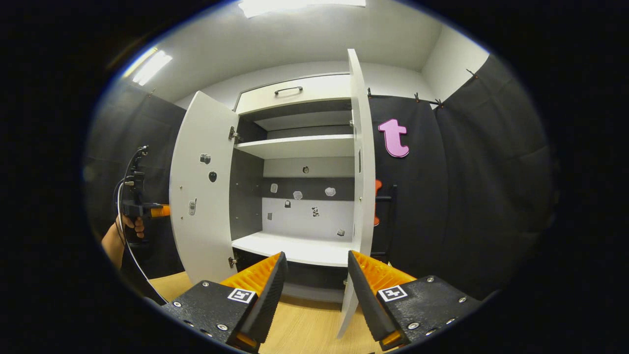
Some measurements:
### Of the shoe cabinet near (x=300, y=105) and the surface at (x=192, y=134), which one is farther from the camera?
the shoe cabinet near (x=300, y=105)

### Of the surface at (x=408, y=176) and the surface at (x=243, y=200), which one is farther from the camera?
the surface at (x=408, y=176)

### Of the surface at (x=312, y=114) and the back panel near (x=304, y=216), which one is farther from the camera?
the back panel near (x=304, y=216)

### Of the surface at (x=258, y=119) and the surface at (x=302, y=133), which one is farther from the camera?
the surface at (x=302, y=133)

### How long would a straight line from the surface at (x=272, y=281) to the shoe cabinet near (x=300, y=105) be?
0.591 m

### What's the depth to the surface at (x=272, y=281)?
0.087 m

### I'm wondering how far the surface at (x=192, y=134) is from the back panel near (x=304, y=216).
0.635 m

### What's the distance between the surface at (x=258, y=119) and the surface at (x=408, y=176)?
0.888 m

